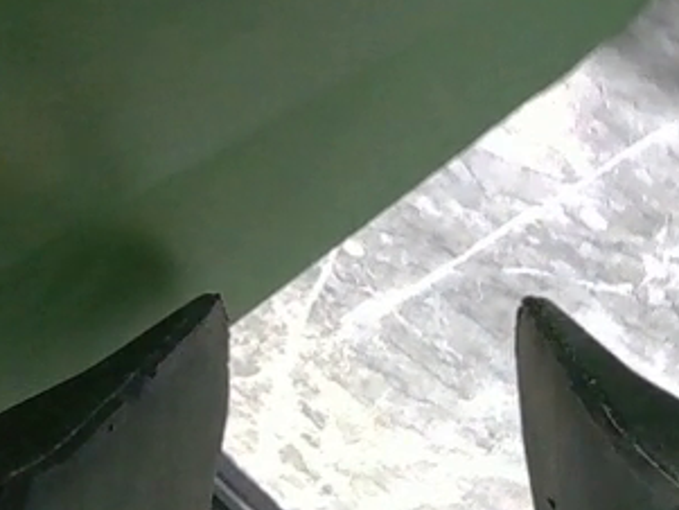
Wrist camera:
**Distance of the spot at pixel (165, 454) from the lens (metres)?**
About 0.113 metres

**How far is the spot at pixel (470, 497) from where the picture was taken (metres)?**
About 0.358 metres

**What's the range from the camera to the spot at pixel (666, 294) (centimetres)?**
About 29.1 centimetres

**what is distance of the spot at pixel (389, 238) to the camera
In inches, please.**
About 13.5 inches

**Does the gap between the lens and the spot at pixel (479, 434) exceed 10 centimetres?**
Yes

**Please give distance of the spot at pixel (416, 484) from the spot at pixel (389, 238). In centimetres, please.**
About 10.5 centimetres

